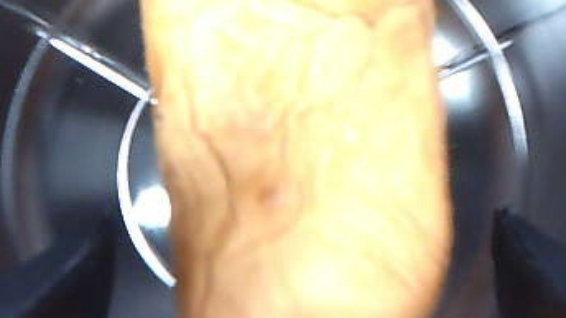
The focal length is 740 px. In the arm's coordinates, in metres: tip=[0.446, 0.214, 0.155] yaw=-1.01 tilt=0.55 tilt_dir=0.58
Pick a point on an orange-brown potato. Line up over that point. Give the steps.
Orange-brown potato: pixel (293, 102)
Spot straight below the gripper: (308, 238)
Offset right in the image ≈ -0.002 m
Offset up in the image ≈ 0.020 m
Image right, in the arm's axes = (cos(yaw), sin(yaw)) = (cos(-1.01), sin(-1.01)) = (0.532, -0.847)
Image up, in the arm's axes = (-sin(yaw), cos(yaw)) = (0.847, 0.532)
Move = offset right × image right + offset up × image up = -0.002 × (0.532, -0.847) + 0.020 × (0.847, 0.532) = (0.016, 0.012) m
Goal = tip + move = (0.446, 0.214) + (0.016, 0.012) = (0.462, 0.226) m
Length of the move = √(0.016² + 0.012²) = 0.02000 m
Lined up already (within 0.02 m)? 0.02000 ≥ 0.02, so no
